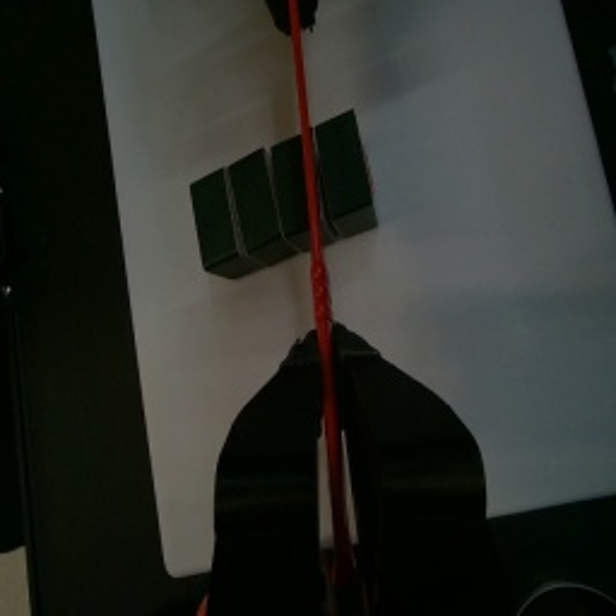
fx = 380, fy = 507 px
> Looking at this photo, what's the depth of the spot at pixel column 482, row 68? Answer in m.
It's roughly 0.203 meters from the lens.
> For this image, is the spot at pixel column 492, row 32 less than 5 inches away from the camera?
No
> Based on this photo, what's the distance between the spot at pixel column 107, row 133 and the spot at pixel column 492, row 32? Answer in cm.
Looks like 25.3 centimeters.
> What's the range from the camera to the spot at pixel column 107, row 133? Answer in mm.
266 millimeters from the camera.
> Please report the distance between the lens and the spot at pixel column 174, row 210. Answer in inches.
9.8 inches or so.
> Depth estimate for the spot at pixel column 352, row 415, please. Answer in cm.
It's about 9.6 centimeters away.
